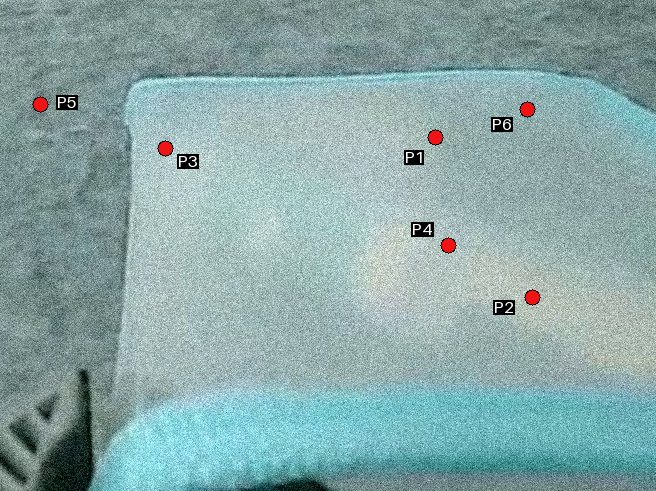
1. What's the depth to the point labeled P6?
29.1cm
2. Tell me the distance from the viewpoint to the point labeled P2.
24.0cm
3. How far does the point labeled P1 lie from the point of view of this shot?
28.2cm
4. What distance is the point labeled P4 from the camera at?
25.0cm
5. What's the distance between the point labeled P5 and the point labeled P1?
12.4cm
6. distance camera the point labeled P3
28.6cm
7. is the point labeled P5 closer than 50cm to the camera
Yep
